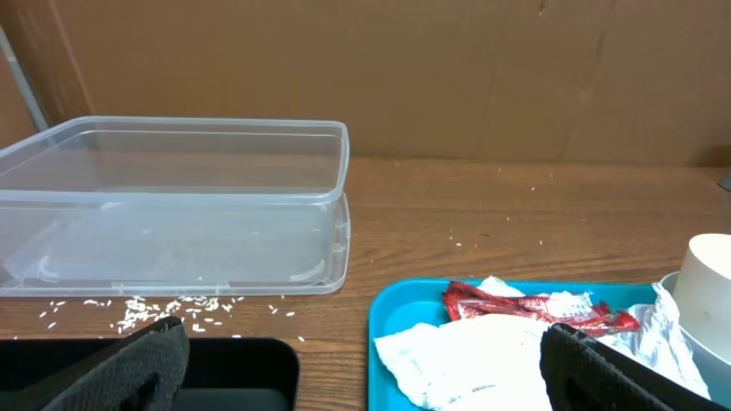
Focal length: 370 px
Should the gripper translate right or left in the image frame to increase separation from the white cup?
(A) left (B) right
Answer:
A
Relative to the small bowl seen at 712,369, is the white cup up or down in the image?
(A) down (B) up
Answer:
B
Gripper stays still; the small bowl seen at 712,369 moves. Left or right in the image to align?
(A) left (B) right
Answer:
A
